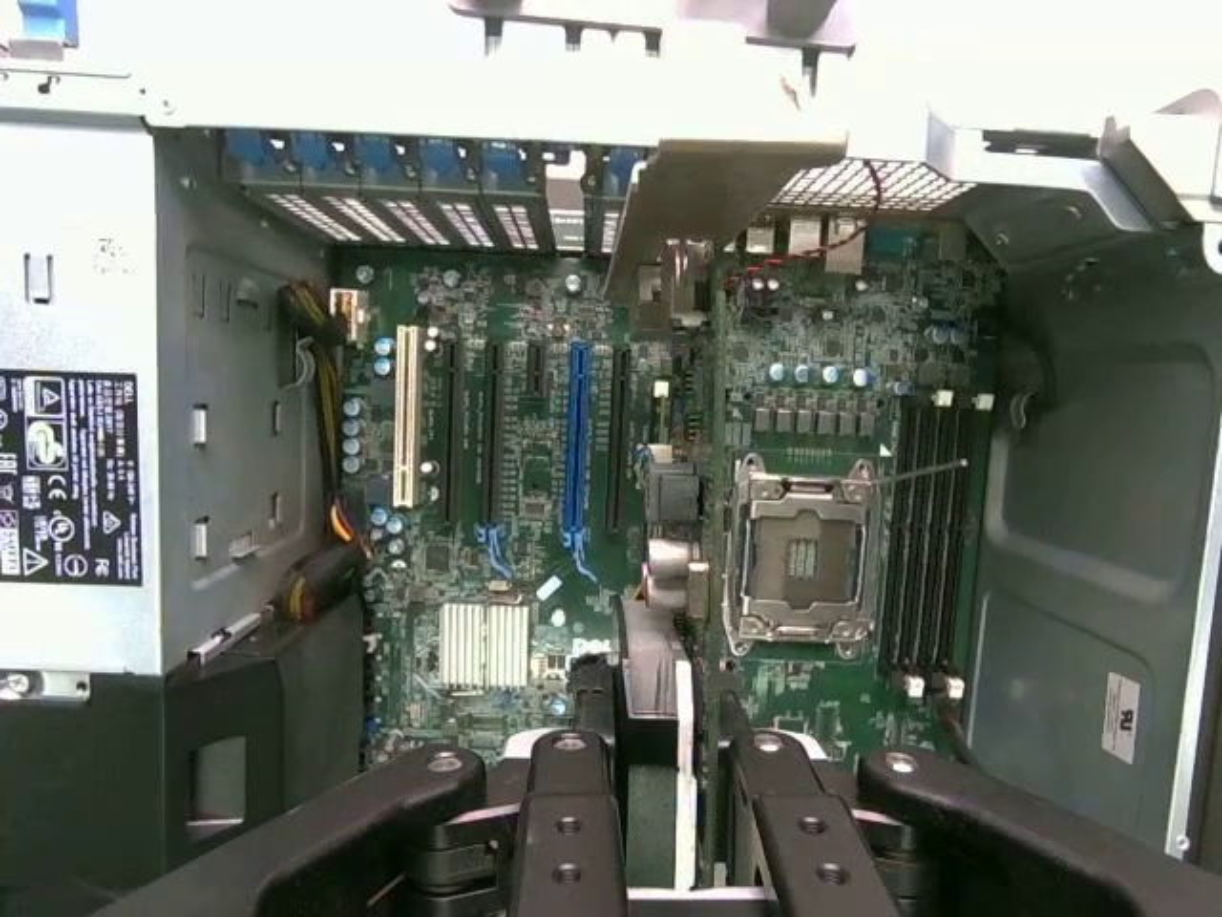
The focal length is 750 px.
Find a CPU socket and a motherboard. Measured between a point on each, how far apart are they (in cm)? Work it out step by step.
CPU socket: pixel (804, 533), depth ≈ 37.5 cm
Motherboard: pixel (554, 453), depth ≈ 37.1 cm
Difference in the image plane ≈ 13.1 cm
Depth difference = 37.5 - 37.1 = 0.4 cm
Distance = √(difference in the image plane² + depth difference²) = √(13.1² + 0.4²) = 13.1 cm
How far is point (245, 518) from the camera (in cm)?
28.6
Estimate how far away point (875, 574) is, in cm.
37.9
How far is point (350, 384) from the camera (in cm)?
36.5
